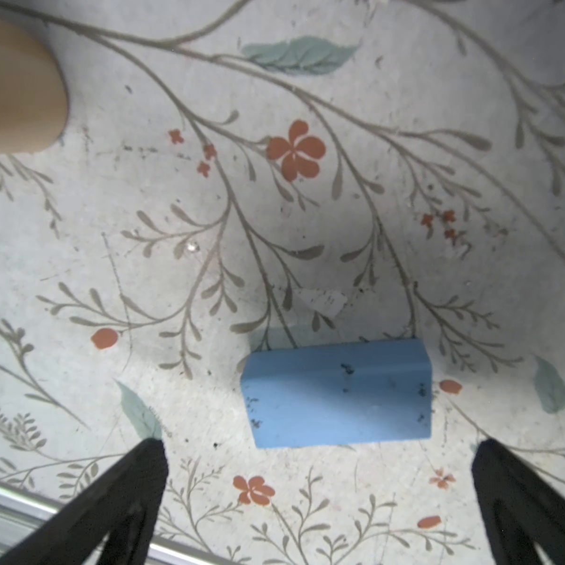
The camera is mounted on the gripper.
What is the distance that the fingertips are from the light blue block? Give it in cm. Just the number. 1.8
